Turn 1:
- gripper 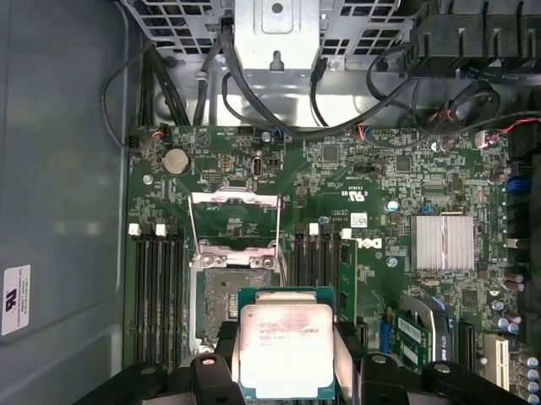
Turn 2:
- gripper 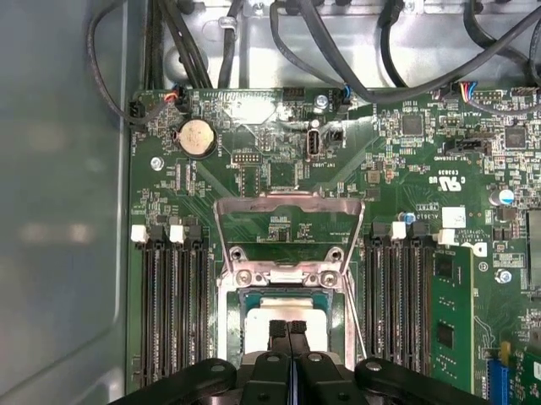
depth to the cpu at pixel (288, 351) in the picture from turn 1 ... 149 mm.
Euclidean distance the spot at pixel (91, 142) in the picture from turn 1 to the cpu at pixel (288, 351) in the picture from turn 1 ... 179 mm.
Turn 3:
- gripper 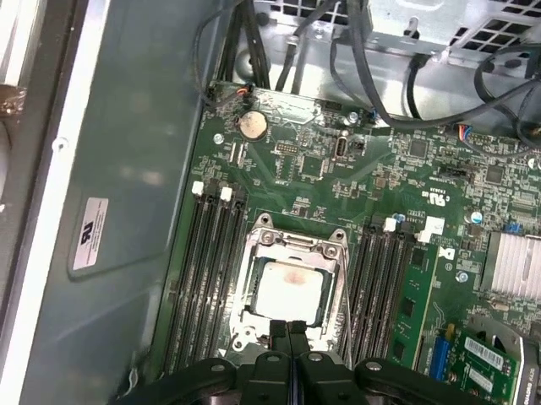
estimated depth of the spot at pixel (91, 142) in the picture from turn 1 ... 218 mm.
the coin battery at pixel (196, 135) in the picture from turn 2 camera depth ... 187 mm.
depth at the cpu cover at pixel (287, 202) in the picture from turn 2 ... 187 mm.
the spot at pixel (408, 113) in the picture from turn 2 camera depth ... 191 mm.
